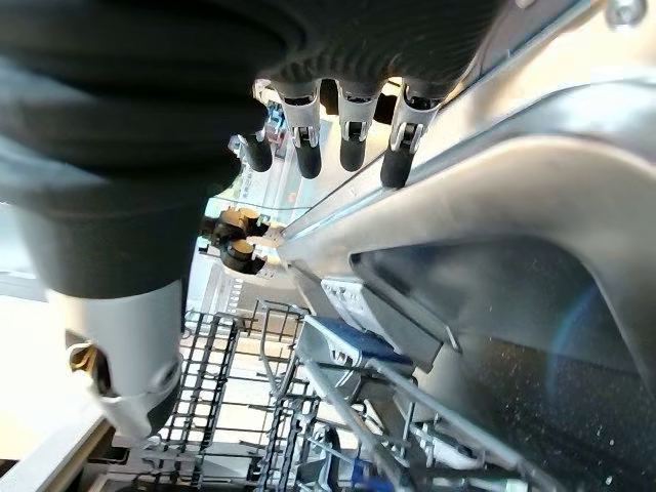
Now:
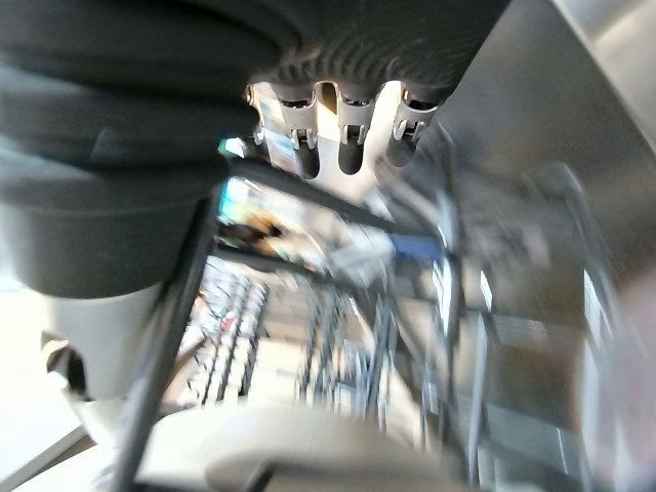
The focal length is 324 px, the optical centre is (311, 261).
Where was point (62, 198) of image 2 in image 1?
on the gripper
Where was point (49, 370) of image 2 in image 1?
on the gripper
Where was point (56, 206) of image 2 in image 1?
on the gripper
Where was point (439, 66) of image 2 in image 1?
on the gripper
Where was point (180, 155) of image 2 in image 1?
on the gripper
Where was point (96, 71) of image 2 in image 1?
on the gripper
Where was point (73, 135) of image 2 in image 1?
on the gripper
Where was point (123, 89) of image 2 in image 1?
on the gripper
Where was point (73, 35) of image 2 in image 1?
on the gripper
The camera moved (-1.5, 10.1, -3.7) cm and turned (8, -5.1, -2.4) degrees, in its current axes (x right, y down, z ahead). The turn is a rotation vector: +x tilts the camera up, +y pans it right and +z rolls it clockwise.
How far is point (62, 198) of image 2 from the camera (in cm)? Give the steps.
Same point in image 1: it moves with the camera, so can't triangulate
Depth by eye ≈ 5.0 cm
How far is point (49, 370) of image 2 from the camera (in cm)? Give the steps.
Same point in image 1: it moves with the camera, so can't triangulate
Depth by eye ≈ 7.8 cm
